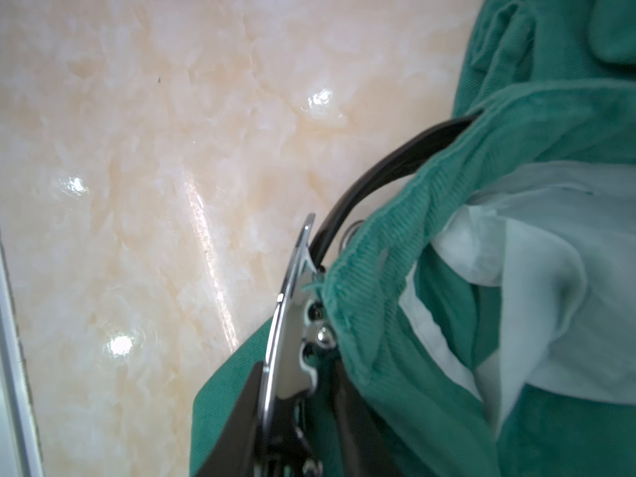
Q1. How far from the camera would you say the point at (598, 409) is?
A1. 11 cm.

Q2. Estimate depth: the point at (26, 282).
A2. 17 cm.

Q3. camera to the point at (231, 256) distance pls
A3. 16 cm.

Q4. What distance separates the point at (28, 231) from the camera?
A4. 17 cm.

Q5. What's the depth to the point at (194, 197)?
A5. 16 cm.

